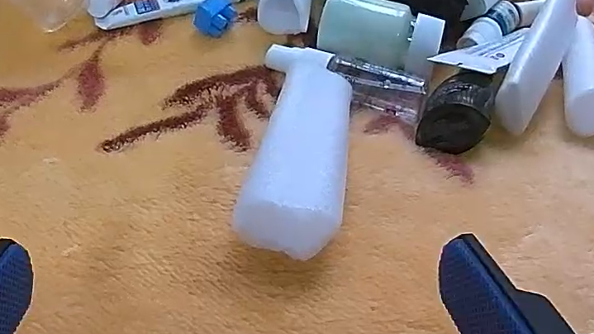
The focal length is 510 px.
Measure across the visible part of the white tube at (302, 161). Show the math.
True size ≈ 3.3 cm
Edges: (259, 145), (345, 178)
Apparent size = √((345 − 259)² + (178 − 145)²) = 92 px
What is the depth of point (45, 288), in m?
0.162
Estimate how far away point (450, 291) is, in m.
0.106
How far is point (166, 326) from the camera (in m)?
0.151
